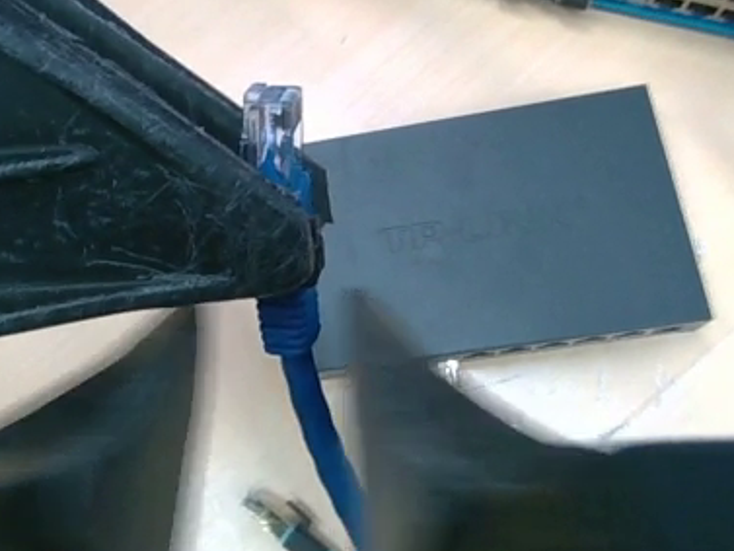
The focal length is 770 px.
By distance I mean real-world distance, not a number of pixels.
- the spot at pixel (581, 271) distance from the spot at pixel (172, 67): 21.9 cm.
- the spot at pixel (293, 269) depth from viewpoint: 11.8 cm.
- depth to the spot at pixel (195, 201): 11.1 cm.
- camera proximity the spot at pixel (581, 271) vs the spot at pixel (53, 265): The spot at pixel (53, 265).
